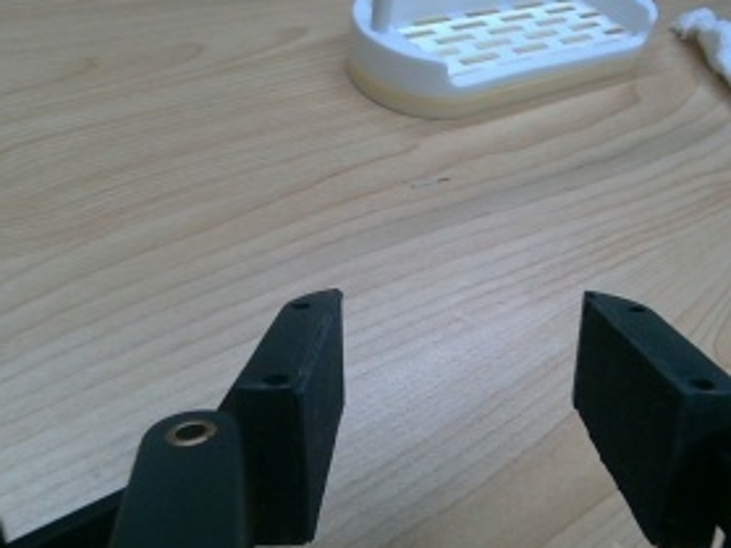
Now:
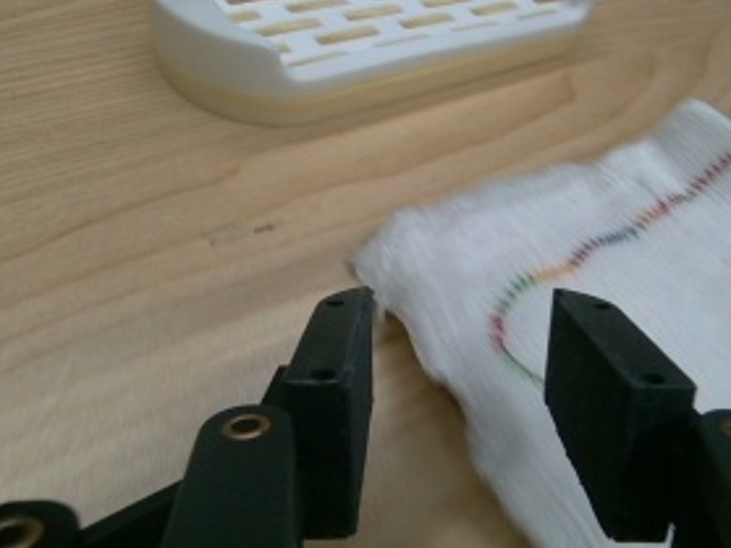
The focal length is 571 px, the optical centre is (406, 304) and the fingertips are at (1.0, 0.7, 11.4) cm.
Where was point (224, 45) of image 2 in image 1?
[411, 62]
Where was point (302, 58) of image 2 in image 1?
[455, 72]
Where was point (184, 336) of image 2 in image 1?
[409, 238]
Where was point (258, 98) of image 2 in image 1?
[428, 98]
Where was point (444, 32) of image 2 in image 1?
[544, 55]
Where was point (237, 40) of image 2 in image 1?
[419, 58]
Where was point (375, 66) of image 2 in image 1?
[505, 77]
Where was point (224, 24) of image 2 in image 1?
[411, 48]
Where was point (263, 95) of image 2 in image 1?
[432, 96]
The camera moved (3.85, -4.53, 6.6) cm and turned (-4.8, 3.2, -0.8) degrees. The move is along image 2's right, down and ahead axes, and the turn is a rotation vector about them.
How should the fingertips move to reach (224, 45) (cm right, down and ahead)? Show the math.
Match in image 1: (411, 62)
Lens distortion: small
Corrected for the turn = (411, 62) rotated by (4.8, -3.2, 0.8) degrees = (382, 3)
Disparity in x = 382 - 224 = 158 px
Pixels from centre = 382 - 406 = -24 px
Depth = (focal length * move right - pixels from centre * move ahead) / disparity = (571 * 3.85 - (-24) * 6.6) / 158 = (2198.35 - (-158.4)) / 158 = 2356.75 / 158 = 14.9 cm
Right of the camera = (x - centre x) * depth / focal length = (224 - 406) * 14.9 / 571 = -4.7 cm
Down from the camera = (y - centre y) * depth / focal length = (45 - 304) * 14.9 / 571 = -6.8 cm
From the fingertips = (right, down, depth) - fingertips = (-4.7, -6.8, 14.9) - (1.0, 0.7, 11.4) = (-5.7, -7.5, 3.5) cm
Between the fingers? no
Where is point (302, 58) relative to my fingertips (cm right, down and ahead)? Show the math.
Match in image 1: (455, 72)
Lens distortion: small
Corrected for the turn = (455, 72) rotated by (4.8, -3.2, 0.8) degrees = (428, 16)
Disparity in x = 428 - 302 = 126 px
Pixels from centre = 428 - 406 = 22 px
Depth = (focal length * move right - pixels from centre * move ahead) / disparity = (571 * 3.85 - 22 * 6.6) / 126 = (2198.35 - 145.2) / 126 = 2053.15 / 126 = 16.3 cm
Right of the camera = (x - centre x) * depth / focal length = (302 - 406) * 16.3 / 571 = -3.0 cm
Down from the camera = (y - centre y) * depth / focal length = (58 - 304) * 16.3 / 571 = -7.0 cm
From the fingertips = (right, down, depth) - fingertips = (-3.0, -7.0, 16.3) - (1.0, 0.7, 11.4) = (-4.0, -7.7, 4.9) cm
Between the fingers? no
